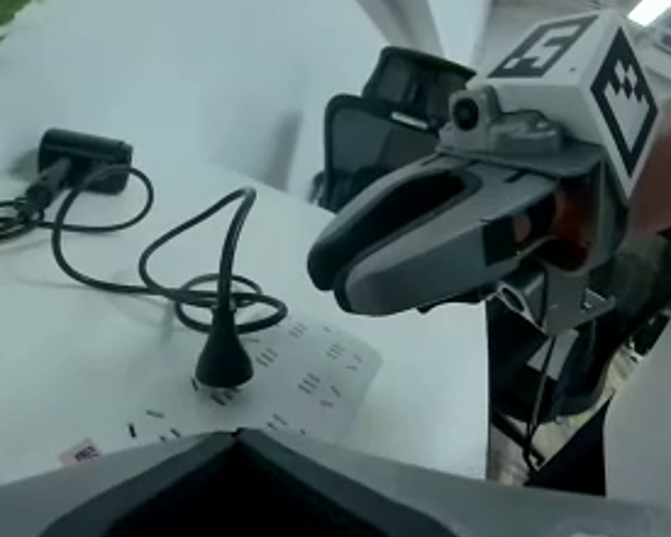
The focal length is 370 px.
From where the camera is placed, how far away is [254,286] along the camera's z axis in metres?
0.34

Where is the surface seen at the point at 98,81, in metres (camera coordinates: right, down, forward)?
(-0.349, -0.288, 0.440)

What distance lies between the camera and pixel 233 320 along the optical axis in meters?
0.17

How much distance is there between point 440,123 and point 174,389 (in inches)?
38.48

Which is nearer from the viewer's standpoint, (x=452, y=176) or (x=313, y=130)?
(x=452, y=176)

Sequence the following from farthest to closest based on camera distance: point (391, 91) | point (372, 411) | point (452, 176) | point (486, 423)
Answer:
point (391, 91), point (486, 423), point (372, 411), point (452, 176)

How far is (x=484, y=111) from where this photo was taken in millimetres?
188

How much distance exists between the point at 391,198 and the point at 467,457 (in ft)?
0.61

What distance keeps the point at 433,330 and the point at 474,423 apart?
131 mm

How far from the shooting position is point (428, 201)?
0.20 meters

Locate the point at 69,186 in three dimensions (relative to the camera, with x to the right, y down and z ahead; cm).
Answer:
(-32.7, -10.1, 37.3)

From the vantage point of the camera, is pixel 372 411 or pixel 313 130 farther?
pixel 313 130

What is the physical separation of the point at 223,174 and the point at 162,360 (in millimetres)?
562

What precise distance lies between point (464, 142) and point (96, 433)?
235mm

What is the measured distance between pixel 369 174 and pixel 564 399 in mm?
921

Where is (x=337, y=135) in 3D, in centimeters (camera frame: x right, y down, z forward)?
(1.8, -41.6, 112.6)

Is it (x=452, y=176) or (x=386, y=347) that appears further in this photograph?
(x=386, y=347)

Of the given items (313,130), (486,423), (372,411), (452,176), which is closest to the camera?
(452,176)

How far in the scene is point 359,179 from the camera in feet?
3.78

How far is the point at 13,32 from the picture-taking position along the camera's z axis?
0.29 meters

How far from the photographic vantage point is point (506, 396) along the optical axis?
1099mm

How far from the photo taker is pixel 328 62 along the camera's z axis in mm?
1129

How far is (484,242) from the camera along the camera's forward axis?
15.0cm
